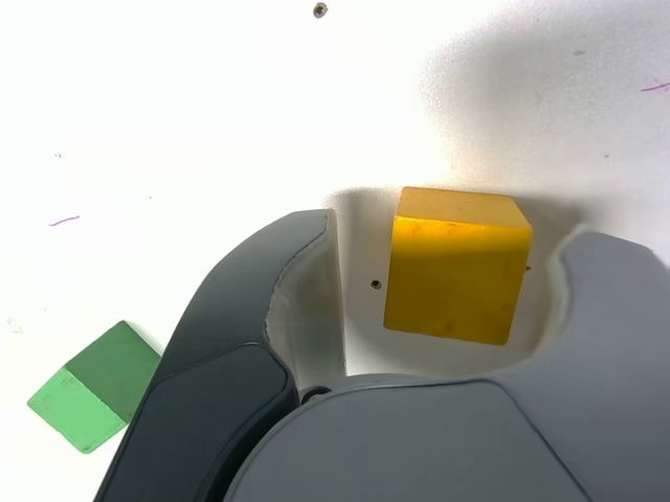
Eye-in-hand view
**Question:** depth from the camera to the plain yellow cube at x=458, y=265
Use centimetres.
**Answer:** 12.9 cm

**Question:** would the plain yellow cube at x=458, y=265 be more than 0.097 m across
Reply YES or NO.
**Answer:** NO

